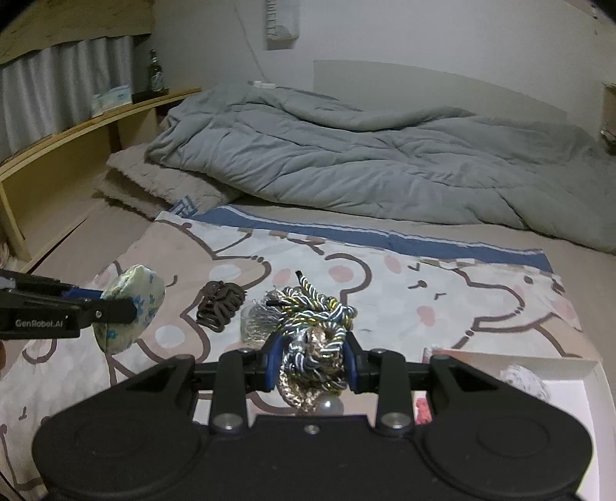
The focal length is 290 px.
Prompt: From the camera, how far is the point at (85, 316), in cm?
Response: Roughly 13.3 cm.

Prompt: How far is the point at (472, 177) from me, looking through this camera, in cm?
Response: It's roughly 66.4 cm from the lens.

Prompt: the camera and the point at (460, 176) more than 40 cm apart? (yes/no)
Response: yes

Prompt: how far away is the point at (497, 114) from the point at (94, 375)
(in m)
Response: Approximately 1.465 m.

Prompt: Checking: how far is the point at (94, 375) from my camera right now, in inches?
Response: 13.0 in from the camera.

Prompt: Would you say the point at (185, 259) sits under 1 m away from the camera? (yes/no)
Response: yes

